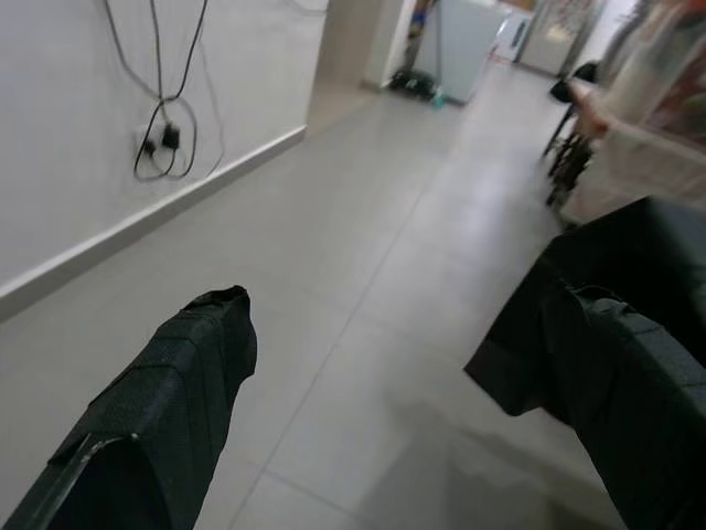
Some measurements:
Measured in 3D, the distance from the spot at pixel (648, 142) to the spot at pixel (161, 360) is 116.0 cm.
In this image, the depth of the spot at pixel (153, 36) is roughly 114.4 cm.
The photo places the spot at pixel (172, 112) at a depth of 132.1 cm.
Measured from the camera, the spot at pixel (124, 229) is 132.0 cm away.
